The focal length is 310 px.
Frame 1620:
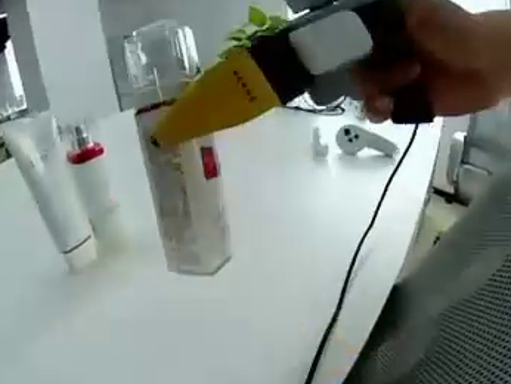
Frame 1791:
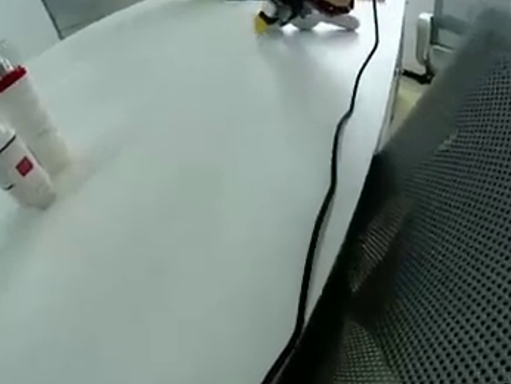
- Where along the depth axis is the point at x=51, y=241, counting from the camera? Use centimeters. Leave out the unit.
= 22.6
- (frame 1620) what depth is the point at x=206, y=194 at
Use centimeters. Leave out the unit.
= 13.3
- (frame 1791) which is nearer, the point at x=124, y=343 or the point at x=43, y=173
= point at x=124, y=343
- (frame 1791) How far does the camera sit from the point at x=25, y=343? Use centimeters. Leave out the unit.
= 15.9
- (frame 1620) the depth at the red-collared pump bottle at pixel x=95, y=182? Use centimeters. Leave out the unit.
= 30.6
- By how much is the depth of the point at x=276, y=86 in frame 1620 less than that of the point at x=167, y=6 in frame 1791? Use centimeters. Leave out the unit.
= 81.3
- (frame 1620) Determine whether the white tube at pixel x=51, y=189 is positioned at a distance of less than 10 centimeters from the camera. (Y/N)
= N
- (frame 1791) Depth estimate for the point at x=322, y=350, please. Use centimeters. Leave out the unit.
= 15.8
